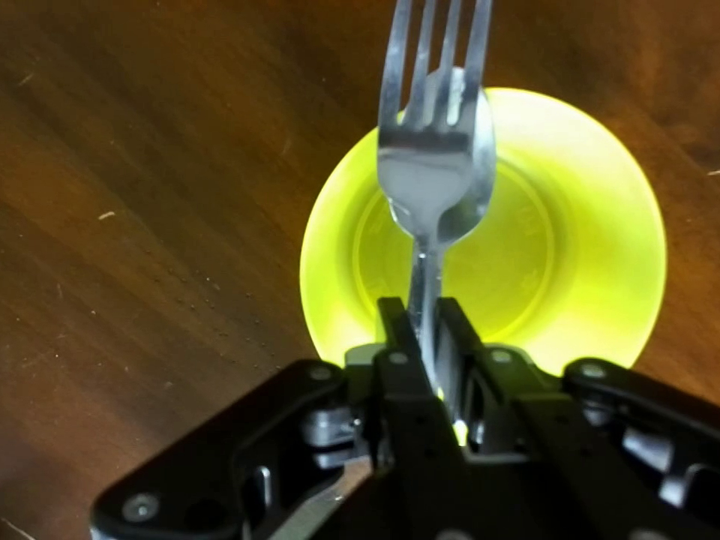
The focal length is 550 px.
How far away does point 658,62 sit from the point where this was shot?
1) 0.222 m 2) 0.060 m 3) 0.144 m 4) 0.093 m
1
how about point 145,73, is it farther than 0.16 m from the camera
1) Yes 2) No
1
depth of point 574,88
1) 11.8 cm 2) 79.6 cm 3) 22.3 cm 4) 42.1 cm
3
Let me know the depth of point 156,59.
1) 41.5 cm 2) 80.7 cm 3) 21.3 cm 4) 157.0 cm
3
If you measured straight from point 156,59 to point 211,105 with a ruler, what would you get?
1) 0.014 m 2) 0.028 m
2
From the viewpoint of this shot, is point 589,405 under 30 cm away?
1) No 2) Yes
2
